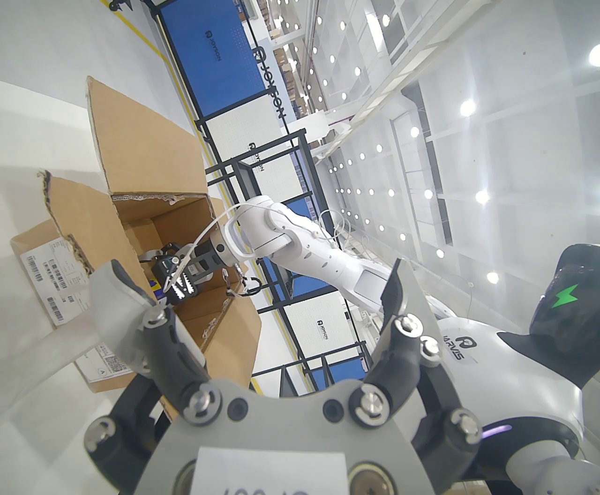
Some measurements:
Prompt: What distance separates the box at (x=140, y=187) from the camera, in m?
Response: The depth is 0.277 metres.

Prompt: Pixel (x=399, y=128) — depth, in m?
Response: Close to 4.908 metres.

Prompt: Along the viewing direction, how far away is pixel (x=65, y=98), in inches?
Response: 43.6 inches.

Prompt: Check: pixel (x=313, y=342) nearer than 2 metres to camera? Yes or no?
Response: No.

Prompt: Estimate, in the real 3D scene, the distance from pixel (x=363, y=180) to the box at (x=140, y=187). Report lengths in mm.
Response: That's roughly 6936 millimetres.

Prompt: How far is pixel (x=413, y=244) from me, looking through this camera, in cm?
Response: It's about 575.9 centimetres away.

